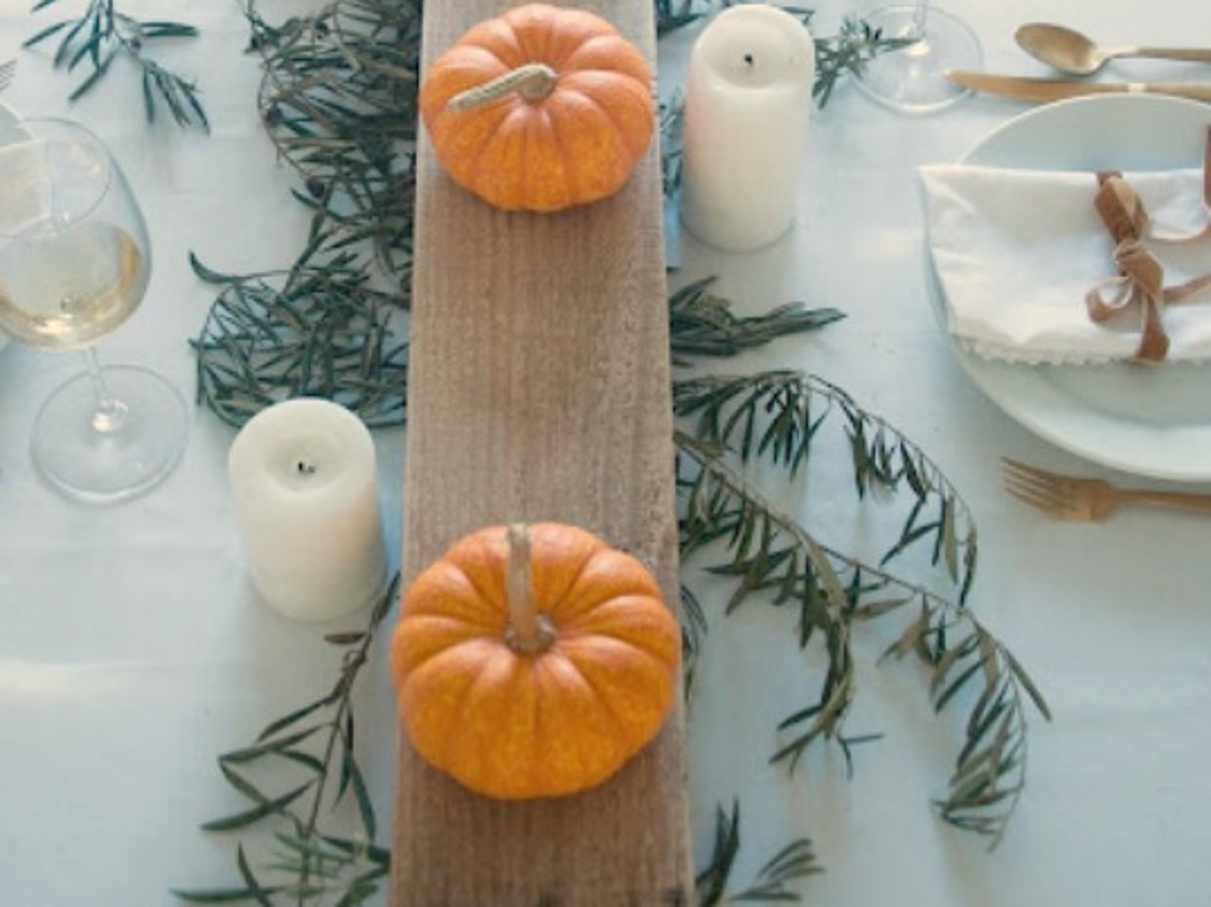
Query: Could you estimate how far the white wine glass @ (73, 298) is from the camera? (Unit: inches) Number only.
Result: 62.2
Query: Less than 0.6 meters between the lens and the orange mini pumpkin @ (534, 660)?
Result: nope
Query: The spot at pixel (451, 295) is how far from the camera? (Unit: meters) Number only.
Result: 1.619
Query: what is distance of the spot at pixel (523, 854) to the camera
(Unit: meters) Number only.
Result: 1.458
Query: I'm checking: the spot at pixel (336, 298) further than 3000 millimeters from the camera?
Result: nope
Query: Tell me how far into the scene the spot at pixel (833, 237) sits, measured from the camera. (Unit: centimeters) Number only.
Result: 173.7
